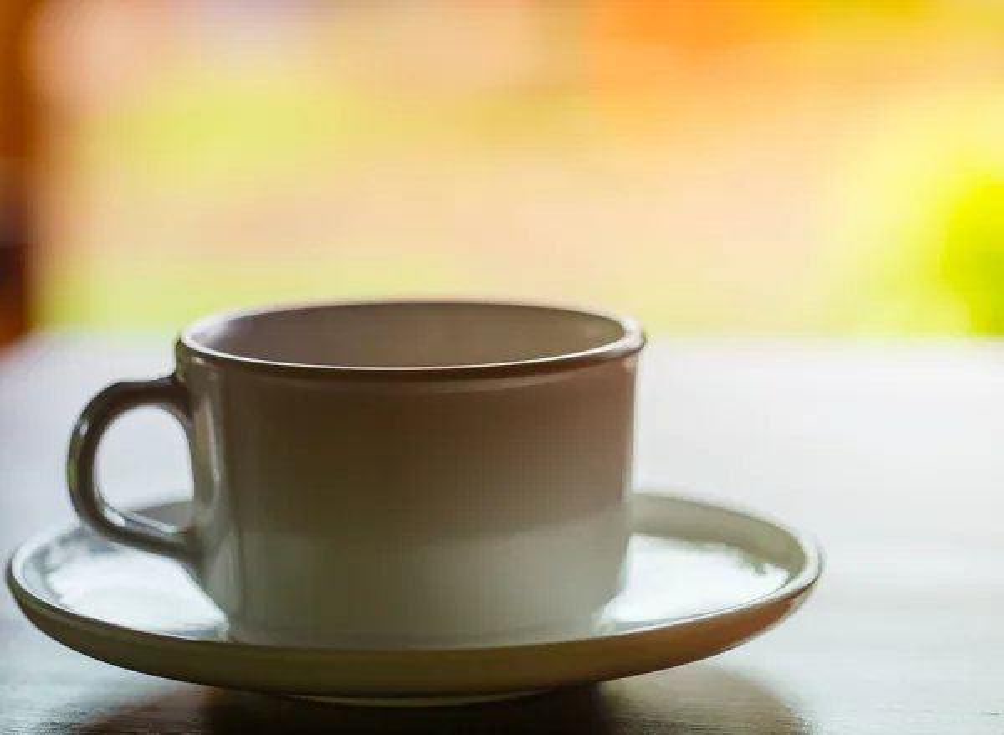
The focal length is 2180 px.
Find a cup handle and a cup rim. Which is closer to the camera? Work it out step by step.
Cup handle: pixel (87, 459), depth ≈ 41.9 cm
Cup rim: pixel (414, 372), depth ≈ 37.6 cm
Depths: 37.6 < 41.9
Answer: cup rim
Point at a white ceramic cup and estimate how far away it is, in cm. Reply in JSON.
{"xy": [395, 467], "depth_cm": 37.9}
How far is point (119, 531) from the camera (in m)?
0.421
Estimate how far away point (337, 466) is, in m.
0.380
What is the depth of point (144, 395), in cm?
41.8
